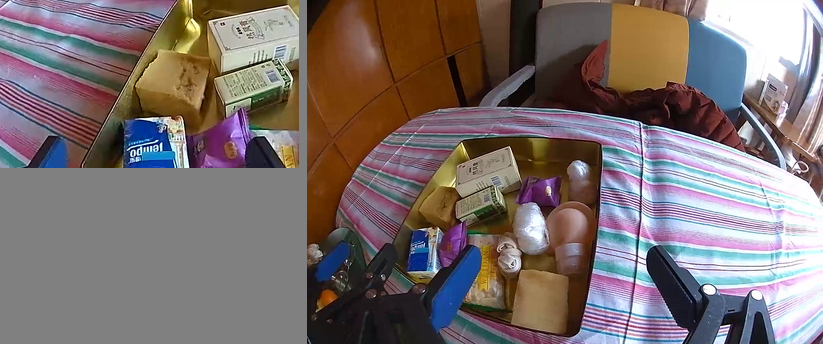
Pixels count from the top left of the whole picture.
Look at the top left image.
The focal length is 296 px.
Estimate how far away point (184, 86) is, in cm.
28.0
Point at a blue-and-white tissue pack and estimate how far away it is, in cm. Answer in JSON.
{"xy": [156, 163], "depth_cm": 22.6}
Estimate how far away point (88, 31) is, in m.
0.400
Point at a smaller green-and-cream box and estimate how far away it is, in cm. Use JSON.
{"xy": [253, 87], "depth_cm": 26.6}
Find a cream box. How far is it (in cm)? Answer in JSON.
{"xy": [258, 38], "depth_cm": 28.2}
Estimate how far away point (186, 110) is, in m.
0.272
